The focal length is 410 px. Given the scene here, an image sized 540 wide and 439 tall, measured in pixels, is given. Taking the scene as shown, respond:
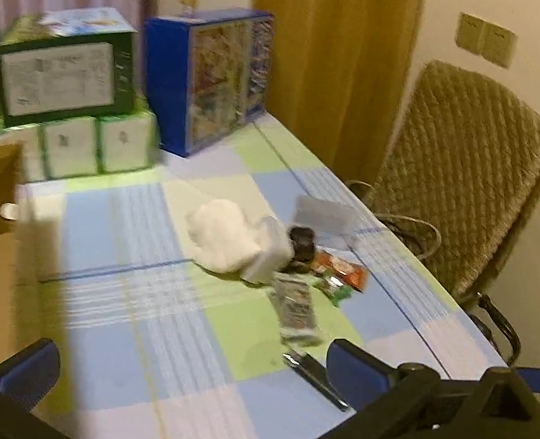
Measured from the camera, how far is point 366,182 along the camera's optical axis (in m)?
1.26

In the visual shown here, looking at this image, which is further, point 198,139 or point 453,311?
point 198,139

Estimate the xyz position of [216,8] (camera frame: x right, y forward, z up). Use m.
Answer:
(-0.116, 0.941, 0.541)

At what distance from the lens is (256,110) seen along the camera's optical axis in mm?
847

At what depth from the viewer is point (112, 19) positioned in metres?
0.56

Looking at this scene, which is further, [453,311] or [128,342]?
[453,311]

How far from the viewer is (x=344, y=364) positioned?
123 mm

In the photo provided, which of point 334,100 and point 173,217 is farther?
point 334,100

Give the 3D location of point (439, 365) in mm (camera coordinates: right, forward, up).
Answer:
(196, 409, -157)

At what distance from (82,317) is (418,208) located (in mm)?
894

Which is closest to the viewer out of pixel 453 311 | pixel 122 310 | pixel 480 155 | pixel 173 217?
pixel 122 310

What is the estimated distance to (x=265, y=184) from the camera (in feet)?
2.15

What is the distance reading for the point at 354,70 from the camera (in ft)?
3.29

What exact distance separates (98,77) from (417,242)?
0.87 metres

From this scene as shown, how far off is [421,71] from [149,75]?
0.71m

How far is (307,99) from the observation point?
38.83 inches

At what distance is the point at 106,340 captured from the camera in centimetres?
36.6

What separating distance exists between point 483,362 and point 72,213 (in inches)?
22.34

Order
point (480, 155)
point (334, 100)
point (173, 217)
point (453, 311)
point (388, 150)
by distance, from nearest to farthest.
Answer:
point (453, 311), point (173, 217), point (480, 155), point (334, 100), point (388, 150)

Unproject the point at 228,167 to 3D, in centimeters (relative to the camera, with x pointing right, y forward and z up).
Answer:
(-6.8, 67.7, 8.7)

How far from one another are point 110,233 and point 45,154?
17.8 cm

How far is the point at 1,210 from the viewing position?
431 mm

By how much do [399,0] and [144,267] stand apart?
942 millimetres
